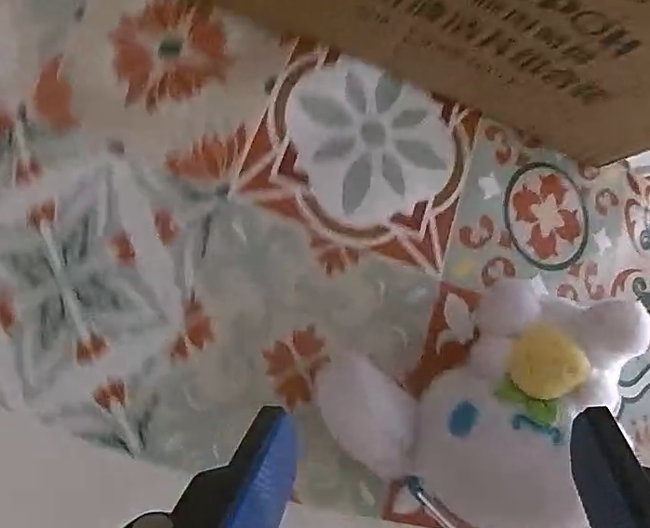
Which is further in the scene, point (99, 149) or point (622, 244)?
point (622, 244)

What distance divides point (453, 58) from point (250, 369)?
0.479ft

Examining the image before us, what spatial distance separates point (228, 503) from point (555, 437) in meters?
0.13

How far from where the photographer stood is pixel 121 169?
0.677ft

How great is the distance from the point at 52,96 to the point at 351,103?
0.13 meters

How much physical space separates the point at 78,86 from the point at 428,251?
16.0 cm

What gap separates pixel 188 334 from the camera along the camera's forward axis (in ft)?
0.67

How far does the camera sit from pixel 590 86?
205 mm

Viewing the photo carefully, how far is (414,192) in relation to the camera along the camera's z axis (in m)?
0.24

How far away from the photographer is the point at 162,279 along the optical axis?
0.20 meters

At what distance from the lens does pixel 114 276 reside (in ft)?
0.66

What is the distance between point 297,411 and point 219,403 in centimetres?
2.9

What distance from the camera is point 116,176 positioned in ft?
0.68

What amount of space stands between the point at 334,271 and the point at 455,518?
0.346 feet

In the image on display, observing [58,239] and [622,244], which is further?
[622,244]

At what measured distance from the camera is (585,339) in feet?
0.59

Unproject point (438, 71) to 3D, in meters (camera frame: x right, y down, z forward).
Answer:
(0.046, -0.083, 0.231)

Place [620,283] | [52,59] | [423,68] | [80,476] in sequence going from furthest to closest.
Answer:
[620,283] → [423,68] → [52,59] → [80,476]

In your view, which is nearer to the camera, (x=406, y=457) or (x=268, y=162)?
(x=406, y=457)

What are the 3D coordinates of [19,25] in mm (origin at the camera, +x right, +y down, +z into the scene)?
(-133, -98, 202)

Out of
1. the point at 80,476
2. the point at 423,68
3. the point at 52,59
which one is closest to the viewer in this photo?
the point at 80,476

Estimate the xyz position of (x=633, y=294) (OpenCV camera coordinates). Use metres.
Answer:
(0.160, 0.016, 0.268)

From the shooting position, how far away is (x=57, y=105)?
20.3 cm
